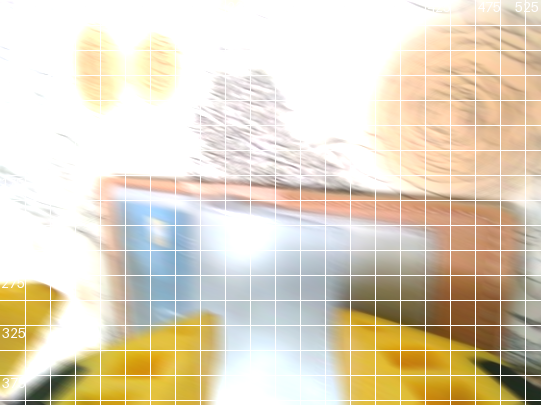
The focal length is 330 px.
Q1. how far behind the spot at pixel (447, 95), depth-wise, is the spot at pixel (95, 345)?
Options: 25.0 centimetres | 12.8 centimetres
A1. 12.8 centimetres

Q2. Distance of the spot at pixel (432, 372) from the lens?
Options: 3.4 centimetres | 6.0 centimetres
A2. 6.0 centimetres

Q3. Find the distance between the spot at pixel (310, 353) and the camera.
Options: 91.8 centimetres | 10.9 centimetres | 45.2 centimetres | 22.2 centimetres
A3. 10.9 centimetres

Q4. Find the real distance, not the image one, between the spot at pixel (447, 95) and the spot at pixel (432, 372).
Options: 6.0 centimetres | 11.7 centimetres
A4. 6.0 centimetres

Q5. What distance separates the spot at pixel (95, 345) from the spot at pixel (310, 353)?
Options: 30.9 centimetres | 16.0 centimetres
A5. 16.0 centimetres

